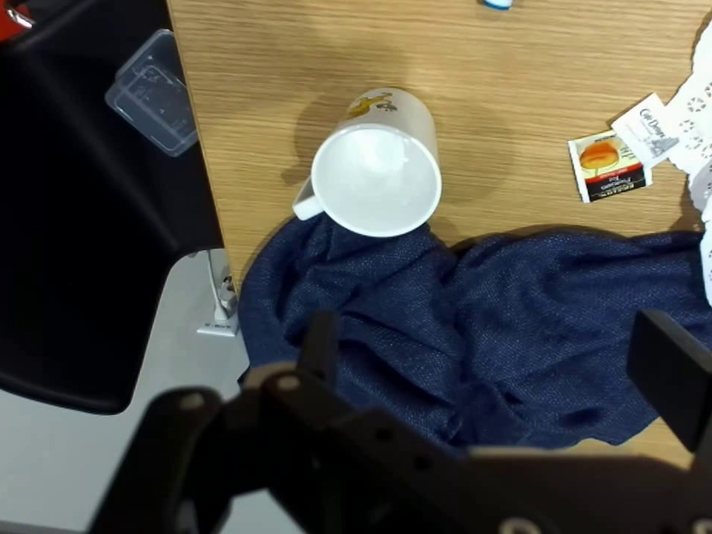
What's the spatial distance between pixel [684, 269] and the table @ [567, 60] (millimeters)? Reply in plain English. The table @ [567, 60] lies at a distance from pixel [684, 269] of about 211 millimeters.
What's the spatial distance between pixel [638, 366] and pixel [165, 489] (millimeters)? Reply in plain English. Pixel [165, 489] lies at a distance from pixel [638, 366] of about 128 millimeters.
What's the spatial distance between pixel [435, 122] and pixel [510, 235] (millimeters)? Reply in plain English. Pixel [510, 235] lies at a distance from pixel [435, 122] of about 137 millimeters.
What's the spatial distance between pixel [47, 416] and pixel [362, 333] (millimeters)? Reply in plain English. Pixel [362, 333] lies at a distance from pixel [47, 416] of about 596 millimeters.
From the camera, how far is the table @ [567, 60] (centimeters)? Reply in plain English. In this image, the depth of the table @ [567, 60] is roughly 39.8 centimeters.
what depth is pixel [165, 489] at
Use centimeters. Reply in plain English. In this image, the depth of pixel [165, 489] is roughly 8.6 centimeters.
